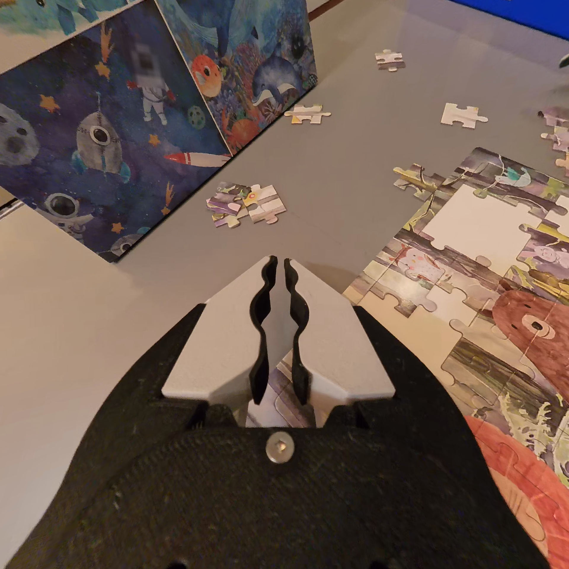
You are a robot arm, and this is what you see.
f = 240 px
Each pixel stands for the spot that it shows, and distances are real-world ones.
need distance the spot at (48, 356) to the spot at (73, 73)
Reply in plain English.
I'd say 18.7 cm.
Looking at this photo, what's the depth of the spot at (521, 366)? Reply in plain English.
It's roughly 14.6 cm from the lens.
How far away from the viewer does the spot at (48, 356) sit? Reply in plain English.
It's about 17.2 cm away.
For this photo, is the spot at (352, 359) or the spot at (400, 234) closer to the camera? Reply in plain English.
The closer one is the spot at (352, 359).
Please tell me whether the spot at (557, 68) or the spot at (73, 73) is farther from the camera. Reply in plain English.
The spot at (557, 68) is farther.
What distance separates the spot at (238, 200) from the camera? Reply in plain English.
I'd say 21.8 cm.
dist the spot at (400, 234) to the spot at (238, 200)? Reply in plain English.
Approximately 14.3 cm.
